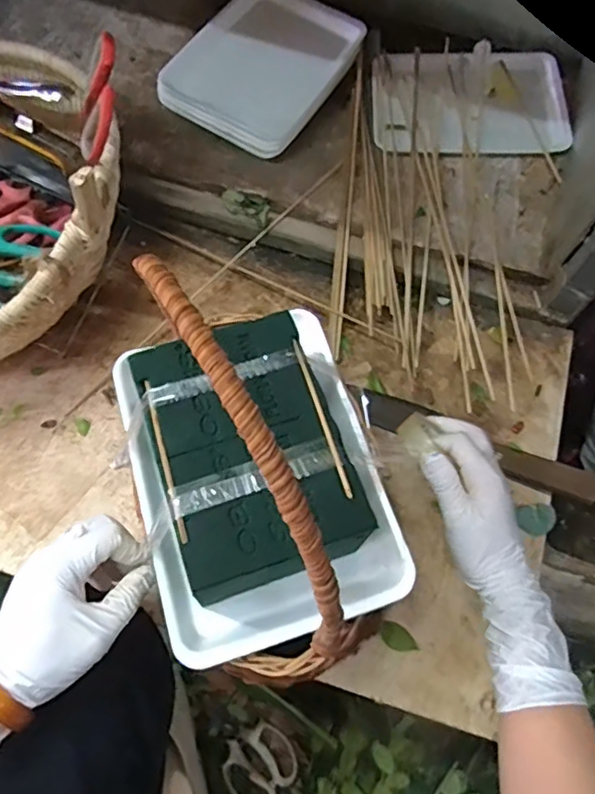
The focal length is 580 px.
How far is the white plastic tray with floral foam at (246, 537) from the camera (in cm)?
38.1
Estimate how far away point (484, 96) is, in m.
0.688
